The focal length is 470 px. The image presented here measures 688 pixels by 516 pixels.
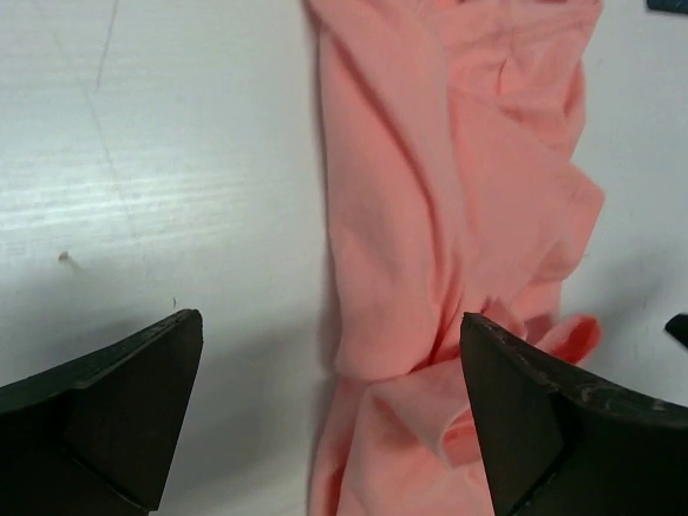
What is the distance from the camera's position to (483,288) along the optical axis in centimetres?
27.2

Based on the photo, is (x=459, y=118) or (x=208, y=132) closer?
(x=208, y=132)

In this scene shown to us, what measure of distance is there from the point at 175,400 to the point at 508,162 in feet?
0.769

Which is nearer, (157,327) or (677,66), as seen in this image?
(157,327)

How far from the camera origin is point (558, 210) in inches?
11.90

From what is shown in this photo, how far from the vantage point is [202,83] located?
21.4 cm

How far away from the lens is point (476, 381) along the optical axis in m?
0.129

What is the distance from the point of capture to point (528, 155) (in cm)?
29.1

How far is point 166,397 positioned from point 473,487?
198 millimetres

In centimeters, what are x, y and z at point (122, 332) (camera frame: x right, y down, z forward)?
(-9.5, 3.2, 19.6)

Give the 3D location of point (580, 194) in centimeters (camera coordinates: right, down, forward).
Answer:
(15.9, -4.3, 31.0)

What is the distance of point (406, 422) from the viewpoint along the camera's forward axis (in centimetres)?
20.8

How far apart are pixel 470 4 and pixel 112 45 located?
20.1 centimetres

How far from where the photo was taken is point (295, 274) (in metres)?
0.237

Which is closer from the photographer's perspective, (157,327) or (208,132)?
(157,327)

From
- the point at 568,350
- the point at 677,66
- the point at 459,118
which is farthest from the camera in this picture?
the point at 677,66

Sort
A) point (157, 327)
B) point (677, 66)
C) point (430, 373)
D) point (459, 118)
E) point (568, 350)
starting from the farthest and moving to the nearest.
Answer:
point (677, 66) > point (568, 350) > point (459, 118) > point (430, 373) > point (157, 327)

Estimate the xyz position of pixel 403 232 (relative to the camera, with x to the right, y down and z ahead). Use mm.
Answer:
(30, -13, 234)

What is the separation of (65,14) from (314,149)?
119 mm

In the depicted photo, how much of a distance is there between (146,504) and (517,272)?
23.9cm

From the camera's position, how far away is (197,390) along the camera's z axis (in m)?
0.211

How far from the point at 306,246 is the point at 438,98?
10.5 centimetres

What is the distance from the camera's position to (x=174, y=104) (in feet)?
0.682
